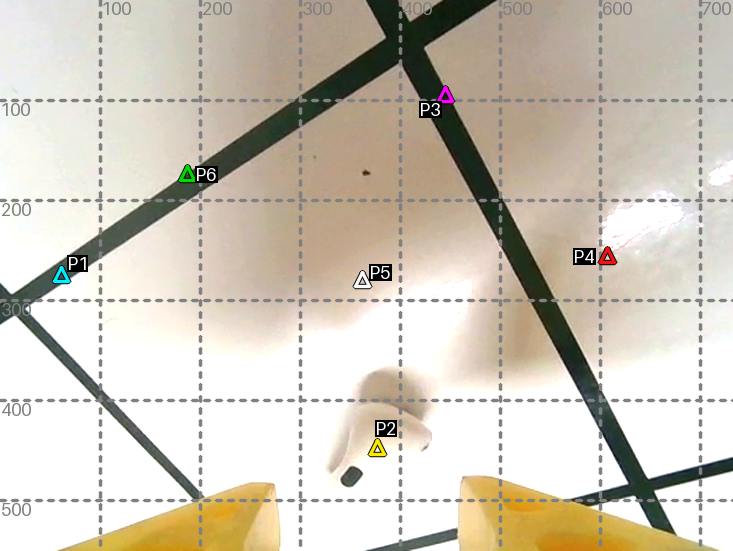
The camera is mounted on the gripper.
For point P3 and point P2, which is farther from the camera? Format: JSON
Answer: {"result": "point P2"}
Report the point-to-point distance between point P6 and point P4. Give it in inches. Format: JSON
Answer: {"result_in": 2.9}
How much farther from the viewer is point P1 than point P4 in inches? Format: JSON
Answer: {"result_in": 0.8}
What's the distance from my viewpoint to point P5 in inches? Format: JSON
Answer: {"result_in": 4.1}
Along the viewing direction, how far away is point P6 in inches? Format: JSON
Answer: {"result_in": 3.9}
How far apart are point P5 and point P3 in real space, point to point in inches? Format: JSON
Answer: {"result_in": 1.4}
